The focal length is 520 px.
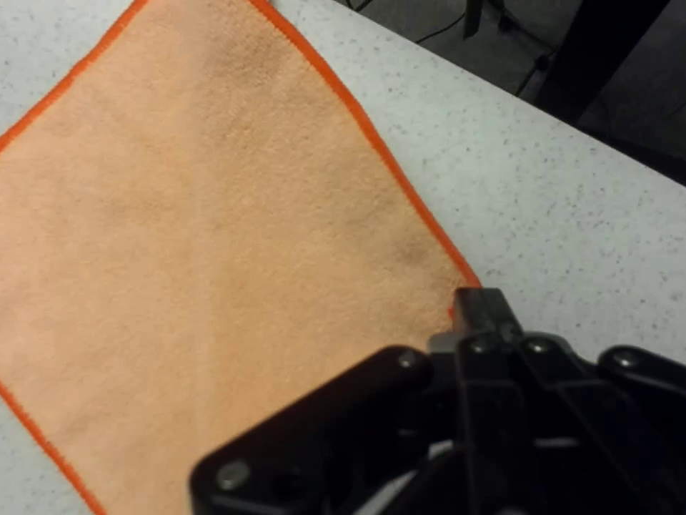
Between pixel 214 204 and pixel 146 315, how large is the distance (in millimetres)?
60

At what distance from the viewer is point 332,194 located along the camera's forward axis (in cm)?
23.9

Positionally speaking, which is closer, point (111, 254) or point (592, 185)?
point (592, 185)

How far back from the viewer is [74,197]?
0.858 ft

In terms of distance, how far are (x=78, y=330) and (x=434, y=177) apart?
0.179 m

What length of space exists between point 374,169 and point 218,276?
3.40 inches

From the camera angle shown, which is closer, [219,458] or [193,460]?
[219,458]

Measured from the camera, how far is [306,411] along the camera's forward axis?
10.4 cm

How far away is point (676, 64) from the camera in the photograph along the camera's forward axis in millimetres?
1014

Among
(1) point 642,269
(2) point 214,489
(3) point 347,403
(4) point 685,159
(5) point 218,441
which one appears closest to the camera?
(2) point 214,489

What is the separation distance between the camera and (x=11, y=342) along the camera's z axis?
0.259m

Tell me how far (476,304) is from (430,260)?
7.7 centimetres

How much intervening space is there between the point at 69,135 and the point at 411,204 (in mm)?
171

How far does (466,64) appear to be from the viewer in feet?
3.483

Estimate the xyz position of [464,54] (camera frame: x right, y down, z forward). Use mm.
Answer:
(250, -416, 1061)

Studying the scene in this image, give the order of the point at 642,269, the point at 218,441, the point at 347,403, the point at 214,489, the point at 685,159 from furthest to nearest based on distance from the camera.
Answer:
1. the point at 685,159
2. the point at 218,441
3. the point at 642,269
4. the point at 347,403
5. the point at 214,489

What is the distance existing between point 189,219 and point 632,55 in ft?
3.602

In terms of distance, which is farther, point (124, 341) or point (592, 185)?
point (124, 341)

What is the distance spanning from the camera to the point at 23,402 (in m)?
0.255

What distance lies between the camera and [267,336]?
0.778 feet

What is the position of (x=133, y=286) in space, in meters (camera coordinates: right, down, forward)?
(-0.097, 0.013, 0.251)

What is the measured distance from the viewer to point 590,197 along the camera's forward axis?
219 mm

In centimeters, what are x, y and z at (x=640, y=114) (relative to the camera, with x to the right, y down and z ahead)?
(59.8, -28.8, 101.7)
